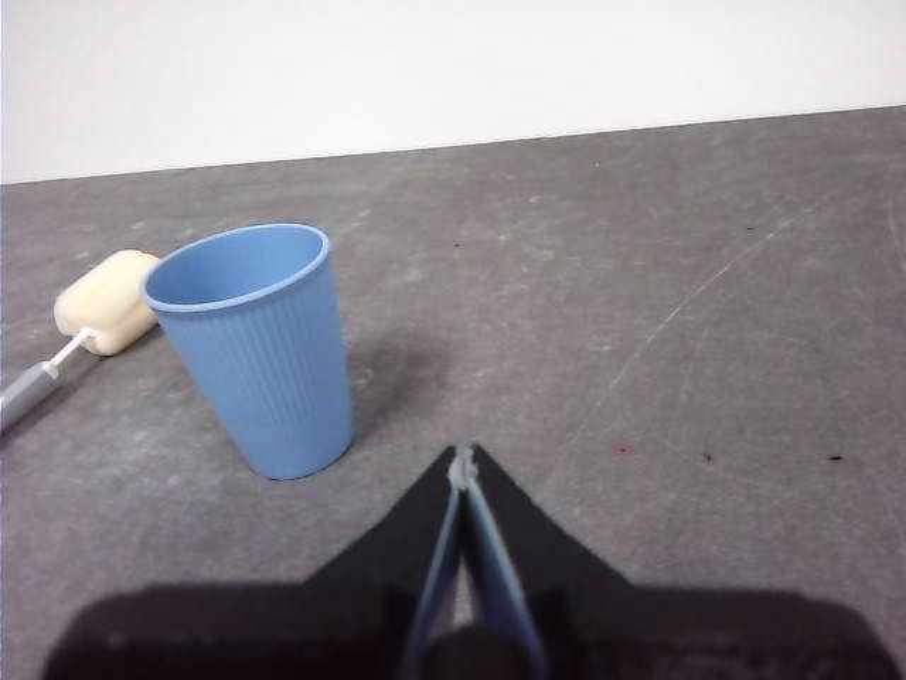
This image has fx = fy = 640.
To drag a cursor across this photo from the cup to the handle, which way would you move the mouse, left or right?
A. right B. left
B.
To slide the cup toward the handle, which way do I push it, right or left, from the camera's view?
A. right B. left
B.
